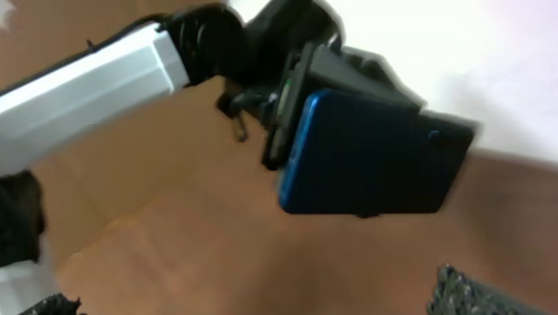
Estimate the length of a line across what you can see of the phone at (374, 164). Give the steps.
Actual size ≈ 6.6 cm
Edges: (362, 215), (390, 102)
Size in pixels = √((390 − 362)² + (215 − 102)²) = 116 px
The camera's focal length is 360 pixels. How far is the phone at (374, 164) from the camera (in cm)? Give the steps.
Depth = focal length × actual size ÷ size in pixels = 360 × 6.6 ÷ 116 = 20.5 cm
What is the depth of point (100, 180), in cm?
96.4
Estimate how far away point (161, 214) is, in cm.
93.1
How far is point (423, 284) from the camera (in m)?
0.500
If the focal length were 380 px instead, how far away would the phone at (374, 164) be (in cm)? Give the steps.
Depth = focal length × actual size ÷ size in pixels = 380 × 6.6 ÷ 116 = 21.6 cm
